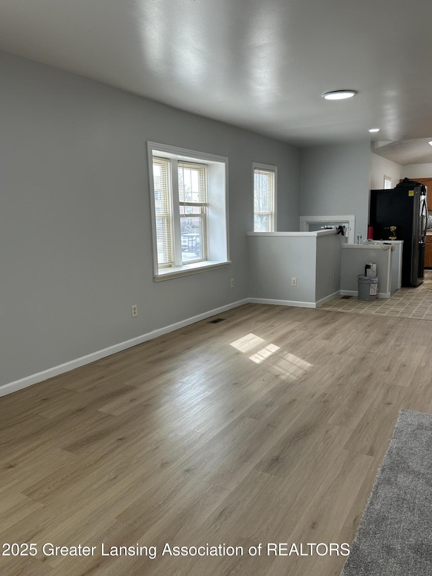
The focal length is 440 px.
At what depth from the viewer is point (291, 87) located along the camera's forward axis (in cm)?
411

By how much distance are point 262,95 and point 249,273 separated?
274cm

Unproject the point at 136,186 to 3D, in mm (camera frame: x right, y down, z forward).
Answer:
(-787, -1011, 4336)

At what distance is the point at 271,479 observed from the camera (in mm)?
2164

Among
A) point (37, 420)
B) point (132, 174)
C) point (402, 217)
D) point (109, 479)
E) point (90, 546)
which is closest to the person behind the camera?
point (90, 546)

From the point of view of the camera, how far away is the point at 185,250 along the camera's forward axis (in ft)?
18.2

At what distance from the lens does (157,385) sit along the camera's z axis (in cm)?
339

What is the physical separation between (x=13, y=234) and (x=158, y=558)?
8.09ft

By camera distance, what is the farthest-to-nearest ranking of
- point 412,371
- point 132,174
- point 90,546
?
point 132,174 → point 412,371 → point 90,546

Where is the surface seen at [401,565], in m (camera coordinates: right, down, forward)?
(0.68, 1.02, 1.61)

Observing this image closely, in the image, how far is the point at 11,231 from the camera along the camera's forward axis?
321cm

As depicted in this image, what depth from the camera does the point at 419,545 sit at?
5.54ft

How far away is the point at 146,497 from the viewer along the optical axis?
2049 millimetres

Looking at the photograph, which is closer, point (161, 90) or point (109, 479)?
point (109, 479)

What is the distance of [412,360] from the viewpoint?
3.80m

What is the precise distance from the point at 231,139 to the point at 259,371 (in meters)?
3.51

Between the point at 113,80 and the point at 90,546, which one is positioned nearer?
the point at 90,546

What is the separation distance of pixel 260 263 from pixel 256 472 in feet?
14.3

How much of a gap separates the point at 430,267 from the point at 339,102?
267 inches

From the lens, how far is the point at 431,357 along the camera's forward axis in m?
3.87

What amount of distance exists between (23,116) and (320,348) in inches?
127

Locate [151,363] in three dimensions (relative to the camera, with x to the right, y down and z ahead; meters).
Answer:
(-0.58, 0.67, 3.90)

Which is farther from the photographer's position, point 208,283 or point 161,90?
point 208,283
